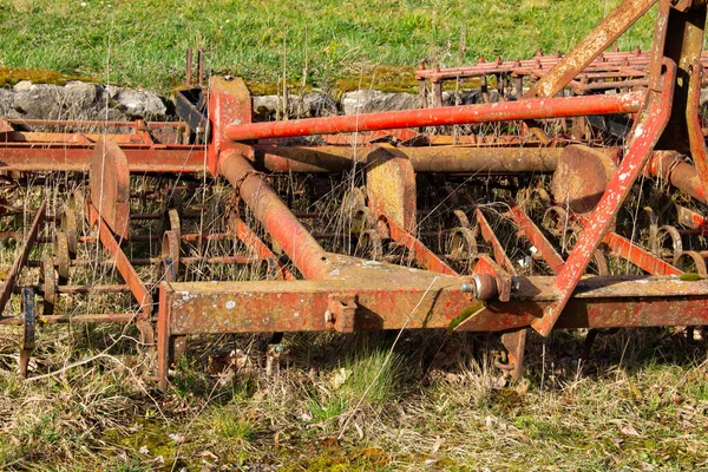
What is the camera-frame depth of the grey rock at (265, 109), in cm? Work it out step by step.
Edge pixels: (252, 107), (281, 107)
Physical size across the view ≈ 24.3 cm
Size in pixels = 281 − 252 = 29 px
Focal length ≈ 940 px
Distance from the camera = focal length × physical size / size in pixels = 940 × 24.3 / 29 = 787.7 cm
